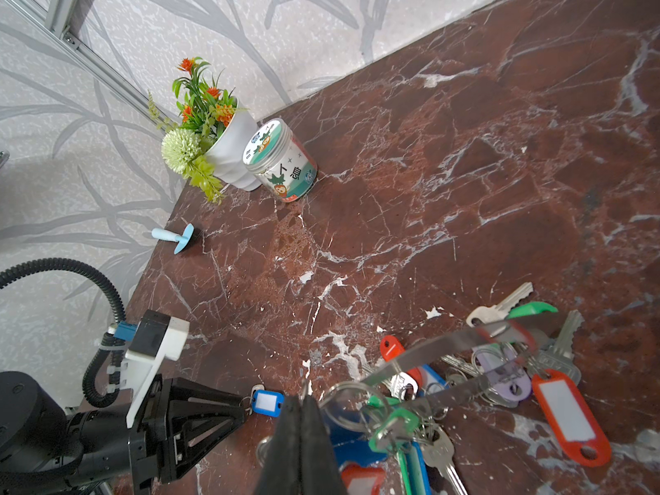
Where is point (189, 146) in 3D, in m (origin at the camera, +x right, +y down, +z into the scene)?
(-0.215, -0.143, 0.400)

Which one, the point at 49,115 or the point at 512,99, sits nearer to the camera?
the point at 512,99

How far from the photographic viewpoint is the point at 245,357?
353 millimetres

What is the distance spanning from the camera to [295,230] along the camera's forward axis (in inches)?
16.10

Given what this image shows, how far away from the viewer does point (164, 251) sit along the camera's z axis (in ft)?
2.105

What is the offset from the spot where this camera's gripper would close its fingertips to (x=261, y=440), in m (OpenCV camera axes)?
(-0.061, 0.141, 0.195)

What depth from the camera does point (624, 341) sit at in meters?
0.196

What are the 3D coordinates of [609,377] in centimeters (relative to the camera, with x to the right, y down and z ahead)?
(16.8, 7.4, 19.2)

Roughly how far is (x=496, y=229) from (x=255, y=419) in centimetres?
30.3

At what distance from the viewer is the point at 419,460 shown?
0.672 ft

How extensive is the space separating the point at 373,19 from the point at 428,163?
300mm

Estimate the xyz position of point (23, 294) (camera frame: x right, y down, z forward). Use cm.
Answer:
(-67.4, 9.6, 53.1)

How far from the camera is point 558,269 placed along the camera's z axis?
229 millimetres

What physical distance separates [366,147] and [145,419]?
0.390 meters

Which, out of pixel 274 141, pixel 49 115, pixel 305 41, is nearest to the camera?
pixel 274 141

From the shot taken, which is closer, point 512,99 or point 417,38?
point 512,99

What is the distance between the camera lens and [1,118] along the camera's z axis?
51.1 cm

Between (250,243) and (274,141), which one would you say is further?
(250,243)

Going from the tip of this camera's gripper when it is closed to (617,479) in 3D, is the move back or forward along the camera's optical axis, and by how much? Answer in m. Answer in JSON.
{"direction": "forward", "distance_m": 0.080}

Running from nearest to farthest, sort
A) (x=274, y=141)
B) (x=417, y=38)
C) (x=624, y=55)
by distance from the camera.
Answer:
(x=624, y=55)
(x=274, y=141)
(x=417, y=38)

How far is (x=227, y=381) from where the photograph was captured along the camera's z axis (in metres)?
0.353

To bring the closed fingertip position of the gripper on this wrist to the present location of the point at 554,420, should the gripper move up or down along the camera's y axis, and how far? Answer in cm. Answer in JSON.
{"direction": "down", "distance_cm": 4.3}

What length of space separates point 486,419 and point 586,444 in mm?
50

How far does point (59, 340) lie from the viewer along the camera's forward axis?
1.898 ft

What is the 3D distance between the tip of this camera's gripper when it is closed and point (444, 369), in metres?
0.174

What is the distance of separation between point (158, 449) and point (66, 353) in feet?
1.951

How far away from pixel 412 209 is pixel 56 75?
0.856 metres
